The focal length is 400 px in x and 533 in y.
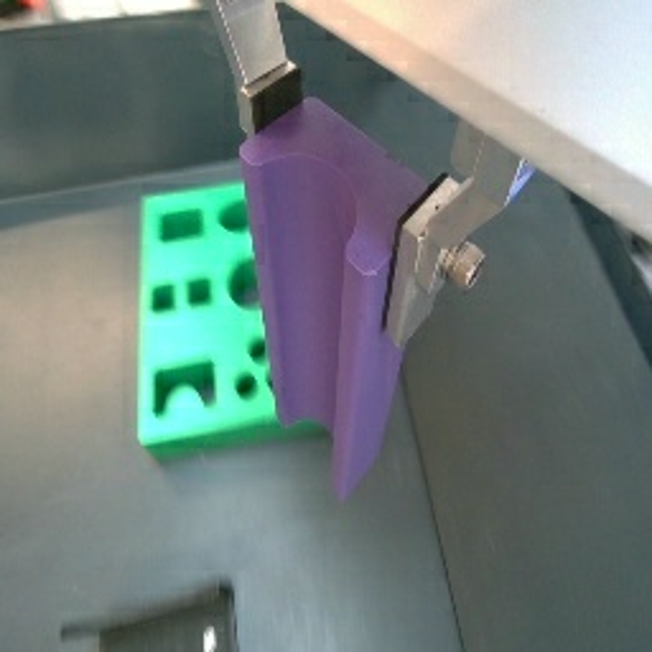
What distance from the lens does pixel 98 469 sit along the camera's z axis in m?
0.411

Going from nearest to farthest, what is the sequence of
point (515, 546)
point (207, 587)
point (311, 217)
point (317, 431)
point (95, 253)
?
1. point (311, 217)
2. point (515, 546)
3. point (207, 587)
4. point (317, 431)
5. point (95, 253)

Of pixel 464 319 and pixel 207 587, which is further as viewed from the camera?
pixel 464 319

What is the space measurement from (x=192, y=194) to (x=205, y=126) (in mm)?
92

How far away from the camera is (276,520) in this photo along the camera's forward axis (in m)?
0.402

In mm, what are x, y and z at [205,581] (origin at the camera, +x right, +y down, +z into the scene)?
(-109, 185, 379)

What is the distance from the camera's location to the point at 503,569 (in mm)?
350

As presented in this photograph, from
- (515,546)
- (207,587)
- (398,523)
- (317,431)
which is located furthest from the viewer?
(317,431)

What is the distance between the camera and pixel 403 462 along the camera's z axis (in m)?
0.429

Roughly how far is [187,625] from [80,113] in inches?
17.95

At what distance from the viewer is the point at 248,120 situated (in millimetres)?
142

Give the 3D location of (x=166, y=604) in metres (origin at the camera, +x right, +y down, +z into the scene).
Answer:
(-0.124, 0.171, 0.322)

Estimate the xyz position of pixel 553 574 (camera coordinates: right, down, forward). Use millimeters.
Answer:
(192, 152, 321)

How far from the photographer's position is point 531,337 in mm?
361

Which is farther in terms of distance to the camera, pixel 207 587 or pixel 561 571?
pixel 207 587

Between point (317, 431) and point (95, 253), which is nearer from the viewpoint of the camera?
point (317, 431)

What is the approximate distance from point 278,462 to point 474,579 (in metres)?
0.207

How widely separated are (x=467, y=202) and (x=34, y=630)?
0.457m

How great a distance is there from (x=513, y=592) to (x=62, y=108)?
622mm

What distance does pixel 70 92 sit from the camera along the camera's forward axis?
18.51 inches

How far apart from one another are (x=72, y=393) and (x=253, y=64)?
1.356ft

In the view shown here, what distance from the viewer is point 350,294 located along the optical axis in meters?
0.121

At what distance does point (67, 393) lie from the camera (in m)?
0.438
